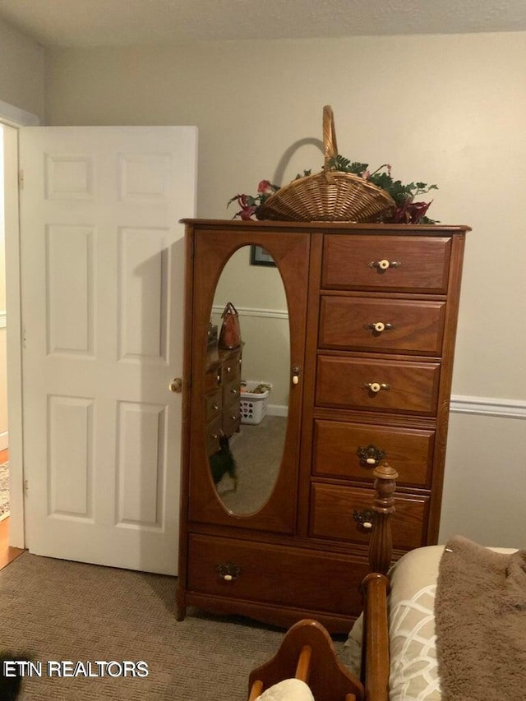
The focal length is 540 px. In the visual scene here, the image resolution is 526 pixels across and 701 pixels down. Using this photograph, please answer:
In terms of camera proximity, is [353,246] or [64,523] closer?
[353,246]

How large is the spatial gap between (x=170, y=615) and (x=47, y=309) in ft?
4.68

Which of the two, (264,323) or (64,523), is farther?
(64,523)

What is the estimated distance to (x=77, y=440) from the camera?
8.20 feet

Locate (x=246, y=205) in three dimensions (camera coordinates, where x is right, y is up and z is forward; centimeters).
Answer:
(-6, 54, 200)

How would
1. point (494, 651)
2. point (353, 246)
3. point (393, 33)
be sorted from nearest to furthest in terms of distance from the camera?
point (494, 651), point (353, 246), point (393, 33)

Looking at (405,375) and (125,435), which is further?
(125,435)

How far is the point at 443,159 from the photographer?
2.25 m

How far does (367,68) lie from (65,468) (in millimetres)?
2220

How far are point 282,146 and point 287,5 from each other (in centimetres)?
53

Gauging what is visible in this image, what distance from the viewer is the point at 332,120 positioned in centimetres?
192

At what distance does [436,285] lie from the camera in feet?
5.88

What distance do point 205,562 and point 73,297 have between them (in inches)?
50.1

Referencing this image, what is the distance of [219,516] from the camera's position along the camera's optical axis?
6.79ft

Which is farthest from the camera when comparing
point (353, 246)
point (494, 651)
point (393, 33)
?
point (393, 33)

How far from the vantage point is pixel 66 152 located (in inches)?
92.0

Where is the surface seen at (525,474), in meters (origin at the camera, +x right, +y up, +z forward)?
(1.14, -0.54, 2.34)

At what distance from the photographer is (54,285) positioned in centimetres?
243

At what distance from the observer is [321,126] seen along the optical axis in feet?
7.64

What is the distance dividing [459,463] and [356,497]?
691 millimetres

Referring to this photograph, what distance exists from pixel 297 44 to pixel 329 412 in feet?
5.14

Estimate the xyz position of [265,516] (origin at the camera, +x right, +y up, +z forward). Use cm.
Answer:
(1, -62, 203)

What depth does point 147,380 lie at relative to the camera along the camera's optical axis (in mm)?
2391
